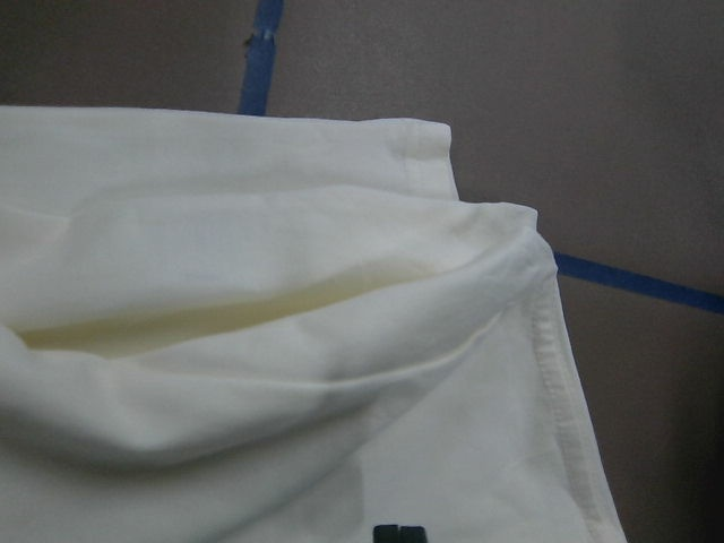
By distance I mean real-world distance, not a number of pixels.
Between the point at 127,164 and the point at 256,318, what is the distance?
0.217 ft

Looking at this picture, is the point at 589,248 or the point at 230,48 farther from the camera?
the point at 589,248

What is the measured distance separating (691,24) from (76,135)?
1.129ft

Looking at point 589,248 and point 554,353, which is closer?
point 554,353

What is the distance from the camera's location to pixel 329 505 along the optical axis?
18.2cm

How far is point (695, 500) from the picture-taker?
252mm

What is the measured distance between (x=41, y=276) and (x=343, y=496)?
121 millimetres

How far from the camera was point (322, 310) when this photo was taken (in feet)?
0.602

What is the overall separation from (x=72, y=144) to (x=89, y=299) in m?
0.051

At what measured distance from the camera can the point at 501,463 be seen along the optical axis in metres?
0.210

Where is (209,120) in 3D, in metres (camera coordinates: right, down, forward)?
(-0.054, -0.055, 0.187)

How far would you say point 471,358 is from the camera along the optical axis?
210 millimetres

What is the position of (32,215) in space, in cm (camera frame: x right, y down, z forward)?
(-10.1, -1.8, 16.1)

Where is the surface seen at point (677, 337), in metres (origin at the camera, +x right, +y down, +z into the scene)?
(0.159, 0.032, 0.266)

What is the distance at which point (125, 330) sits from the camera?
0.542ft

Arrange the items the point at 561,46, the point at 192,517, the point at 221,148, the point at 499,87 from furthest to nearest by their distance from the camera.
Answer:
the point at 561,46, the point at 499,87, the point at 221,148, the point at 192,517

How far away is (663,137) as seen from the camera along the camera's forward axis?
28.8 centimetres

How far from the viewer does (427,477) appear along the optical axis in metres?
0.196

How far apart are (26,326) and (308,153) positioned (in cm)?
10.9

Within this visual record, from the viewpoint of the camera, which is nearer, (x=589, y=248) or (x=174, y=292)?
(x=174, y=292)

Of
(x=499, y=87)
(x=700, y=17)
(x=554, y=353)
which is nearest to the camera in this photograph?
(x=554, y=353)

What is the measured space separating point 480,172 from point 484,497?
0.445 ft

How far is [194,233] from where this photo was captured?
0.177 m
